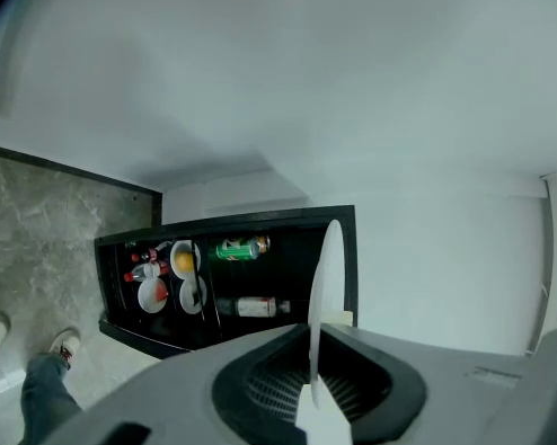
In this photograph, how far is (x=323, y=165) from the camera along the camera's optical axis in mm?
755

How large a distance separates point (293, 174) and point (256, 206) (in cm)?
23.1

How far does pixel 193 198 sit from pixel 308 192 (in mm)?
606

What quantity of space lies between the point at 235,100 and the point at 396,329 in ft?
3.63

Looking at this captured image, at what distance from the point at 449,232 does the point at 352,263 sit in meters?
0.73

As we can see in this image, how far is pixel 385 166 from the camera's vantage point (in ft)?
2.26

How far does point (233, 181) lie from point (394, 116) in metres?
0.72

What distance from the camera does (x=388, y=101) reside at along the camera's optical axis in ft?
1.14

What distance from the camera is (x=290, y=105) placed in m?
0.41

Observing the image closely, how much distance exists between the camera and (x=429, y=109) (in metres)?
0.33

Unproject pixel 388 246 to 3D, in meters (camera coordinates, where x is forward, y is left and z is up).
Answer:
(0.669, -0.498, -0.100)

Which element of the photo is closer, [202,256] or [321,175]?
[202,256]

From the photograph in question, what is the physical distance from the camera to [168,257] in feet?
1.82

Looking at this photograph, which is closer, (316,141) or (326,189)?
(316,141)

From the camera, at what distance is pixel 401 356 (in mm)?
47

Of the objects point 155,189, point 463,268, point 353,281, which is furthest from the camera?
point 155,189

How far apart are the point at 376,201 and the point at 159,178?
102.9 centimetres

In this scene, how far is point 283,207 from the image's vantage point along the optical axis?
2.585 feet

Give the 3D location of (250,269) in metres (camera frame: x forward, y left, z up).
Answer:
(0.670, 0.114, -0.189)

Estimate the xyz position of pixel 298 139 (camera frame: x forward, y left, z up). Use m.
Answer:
(0.563, -0.061, 0.288)

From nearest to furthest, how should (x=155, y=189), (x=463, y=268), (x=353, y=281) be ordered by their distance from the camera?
1. (x=353, y=281)
2. (x=463, y=268)
3. (x=155, y=189)

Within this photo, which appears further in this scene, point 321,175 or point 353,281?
point 321,175

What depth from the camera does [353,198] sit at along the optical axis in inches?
28.32
